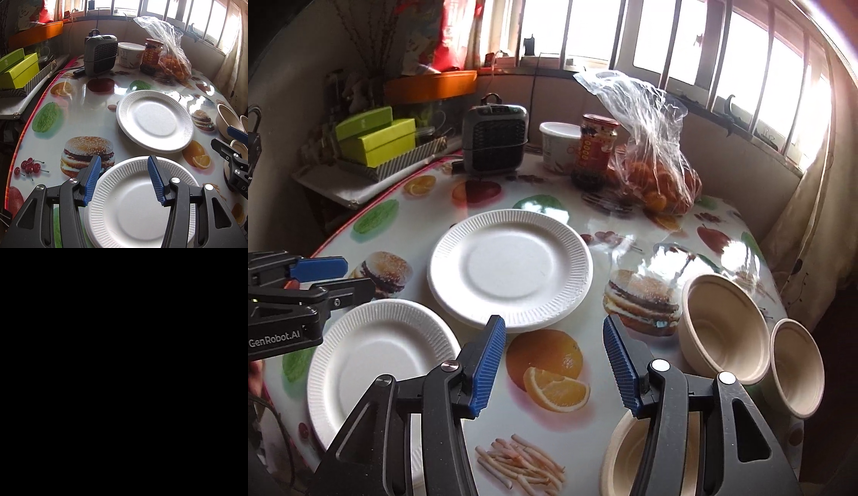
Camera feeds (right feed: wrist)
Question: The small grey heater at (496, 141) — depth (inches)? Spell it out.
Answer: fourteen inches

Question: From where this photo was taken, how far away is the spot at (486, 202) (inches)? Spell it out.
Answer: fourteen inches

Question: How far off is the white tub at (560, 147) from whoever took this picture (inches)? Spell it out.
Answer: sixteen inches

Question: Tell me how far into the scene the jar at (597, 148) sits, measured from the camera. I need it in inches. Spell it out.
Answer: fourteen inches

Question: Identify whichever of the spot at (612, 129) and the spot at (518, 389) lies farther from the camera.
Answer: the spot at (612, 129)

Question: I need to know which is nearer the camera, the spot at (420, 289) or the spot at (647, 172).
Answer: the spot at (420, 289)

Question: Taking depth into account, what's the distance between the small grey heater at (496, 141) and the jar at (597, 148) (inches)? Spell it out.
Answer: seven inches

